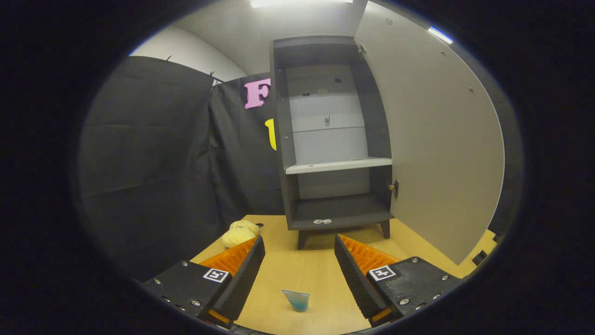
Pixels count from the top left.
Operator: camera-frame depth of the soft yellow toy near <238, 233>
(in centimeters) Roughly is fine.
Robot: 19 cm.
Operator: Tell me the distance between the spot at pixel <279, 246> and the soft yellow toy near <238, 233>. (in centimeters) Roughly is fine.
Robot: Roughly 6 cm.
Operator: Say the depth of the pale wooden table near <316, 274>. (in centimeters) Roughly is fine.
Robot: About 13 cm.
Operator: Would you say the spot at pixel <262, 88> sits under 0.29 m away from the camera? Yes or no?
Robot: no
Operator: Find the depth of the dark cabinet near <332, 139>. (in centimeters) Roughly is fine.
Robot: Close to 27 cm.
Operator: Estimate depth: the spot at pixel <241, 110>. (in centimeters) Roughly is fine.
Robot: The spot at pixel <241, 110> sits about 43 cm away.
